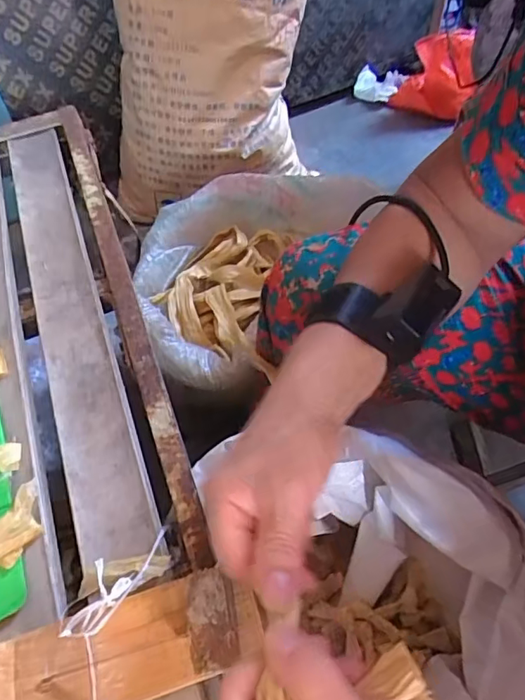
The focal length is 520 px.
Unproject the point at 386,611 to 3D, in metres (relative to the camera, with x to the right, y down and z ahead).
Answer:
(0.132, 0.279, 0.559)

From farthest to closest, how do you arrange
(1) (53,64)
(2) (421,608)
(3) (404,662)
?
1. (1) (53,64)
2. (2) (421,608)
3. (3) (404,662)

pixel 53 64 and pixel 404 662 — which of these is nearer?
pixel 404 662

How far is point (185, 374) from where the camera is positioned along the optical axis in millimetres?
579

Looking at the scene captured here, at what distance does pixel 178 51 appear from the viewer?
873 mm

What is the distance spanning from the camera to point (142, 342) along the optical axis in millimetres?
475

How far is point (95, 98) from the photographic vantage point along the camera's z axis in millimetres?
1147

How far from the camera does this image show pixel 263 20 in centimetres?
89.0

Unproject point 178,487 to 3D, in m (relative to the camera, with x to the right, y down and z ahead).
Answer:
(-0.064, 0.106, 0.400)

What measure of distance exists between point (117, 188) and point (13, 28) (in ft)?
1.139

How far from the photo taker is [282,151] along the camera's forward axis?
1.073m

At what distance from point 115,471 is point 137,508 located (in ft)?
0.117

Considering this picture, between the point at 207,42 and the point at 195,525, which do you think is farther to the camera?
the point at 207,42

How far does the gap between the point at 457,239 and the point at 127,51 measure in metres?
0.767

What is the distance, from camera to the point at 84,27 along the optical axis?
1082mm

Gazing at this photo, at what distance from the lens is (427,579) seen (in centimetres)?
58.2

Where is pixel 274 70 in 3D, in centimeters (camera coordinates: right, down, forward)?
(2.3, -51.2, 95.8)

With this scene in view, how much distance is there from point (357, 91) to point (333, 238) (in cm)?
110.3

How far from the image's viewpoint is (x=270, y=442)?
0.279 m

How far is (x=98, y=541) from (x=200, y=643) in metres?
0.112

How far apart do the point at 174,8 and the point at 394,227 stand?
0.711 metres

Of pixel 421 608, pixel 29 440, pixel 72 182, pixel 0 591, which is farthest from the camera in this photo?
pixel 72 182

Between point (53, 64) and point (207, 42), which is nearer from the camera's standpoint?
point (207, 42)
